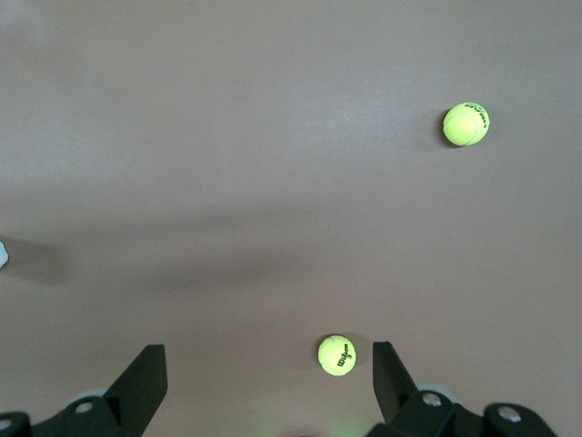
Please tell me the depth of the surface at column 89, row 330 as seen from the camera. Use meters.

~0.690 meters.

Estimate the real-world distance between the surface at column 421, row 398 and the surface at column 351, row 291. Use meters.

~0.559 meters.

nearer the camera? the surface at column 551, row 392 or the surface at column 421, row 398

The surface at column 421, row 398.

Camera distance of the surface at column 351, row 291? Use meters.

~0.654 meters.

